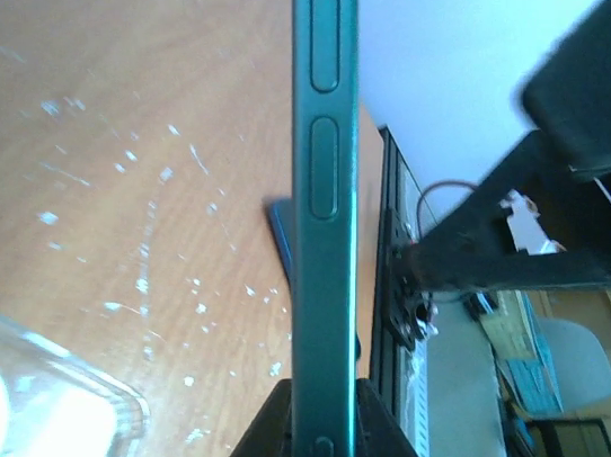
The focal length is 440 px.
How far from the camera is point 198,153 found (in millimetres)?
293

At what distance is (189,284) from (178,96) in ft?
0.42

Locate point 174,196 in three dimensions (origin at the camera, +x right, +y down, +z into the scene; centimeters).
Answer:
(-7.6, -1.8, 25.9)

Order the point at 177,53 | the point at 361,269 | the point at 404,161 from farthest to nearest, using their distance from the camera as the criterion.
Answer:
the point at 404,161 > the point at 361,269 > the point at 177,53

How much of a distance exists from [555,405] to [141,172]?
1.25 meters

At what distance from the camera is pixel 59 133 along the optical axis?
0.680ft

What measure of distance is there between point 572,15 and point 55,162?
69.1 cm

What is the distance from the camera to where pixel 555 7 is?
0.61 m

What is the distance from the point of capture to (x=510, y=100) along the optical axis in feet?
2.32

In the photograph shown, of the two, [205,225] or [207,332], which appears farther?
[205,225]

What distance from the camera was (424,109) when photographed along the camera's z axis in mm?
740

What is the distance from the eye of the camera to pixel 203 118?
0.31m

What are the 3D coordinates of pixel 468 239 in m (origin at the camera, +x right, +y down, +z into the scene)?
(0.057, 0.004, 0.153)

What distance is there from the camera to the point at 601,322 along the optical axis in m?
3.18

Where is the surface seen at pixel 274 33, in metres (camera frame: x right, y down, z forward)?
(-0.032, -0.206, 0.471)

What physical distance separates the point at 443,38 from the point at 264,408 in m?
0.70

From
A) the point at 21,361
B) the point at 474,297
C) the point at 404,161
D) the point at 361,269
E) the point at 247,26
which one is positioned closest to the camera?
the point at 21,361

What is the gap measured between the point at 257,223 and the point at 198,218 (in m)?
0.06

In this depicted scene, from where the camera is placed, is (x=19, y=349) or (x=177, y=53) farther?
(x=177, y=53)

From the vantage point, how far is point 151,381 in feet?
0.67

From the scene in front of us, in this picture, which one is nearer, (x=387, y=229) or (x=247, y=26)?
(x=247, y=26)

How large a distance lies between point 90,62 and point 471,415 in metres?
0.66

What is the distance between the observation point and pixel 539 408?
1.12 m
